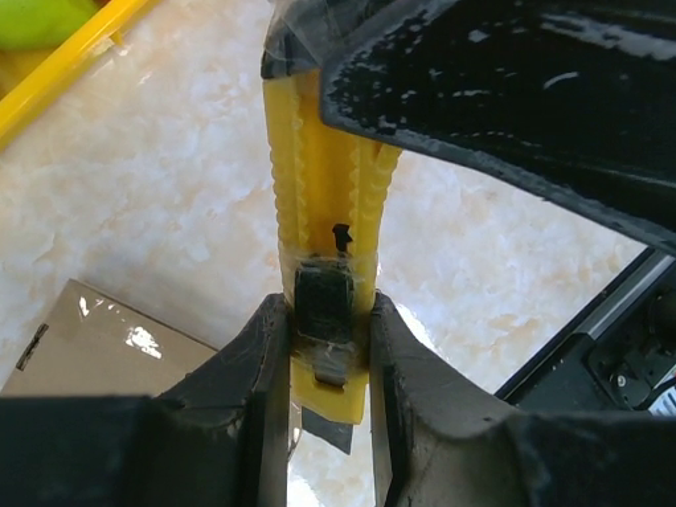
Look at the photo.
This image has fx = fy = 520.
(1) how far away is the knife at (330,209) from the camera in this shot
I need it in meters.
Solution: Approximately 0.104 m
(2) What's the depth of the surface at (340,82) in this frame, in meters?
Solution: Approximately 0.076 m
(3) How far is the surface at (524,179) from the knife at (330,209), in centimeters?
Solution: Approximately 4.0 cm
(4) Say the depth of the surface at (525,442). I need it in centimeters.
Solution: Approximately 3.8 cm
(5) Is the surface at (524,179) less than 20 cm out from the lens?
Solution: Yes
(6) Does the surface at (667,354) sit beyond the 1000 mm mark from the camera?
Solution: No
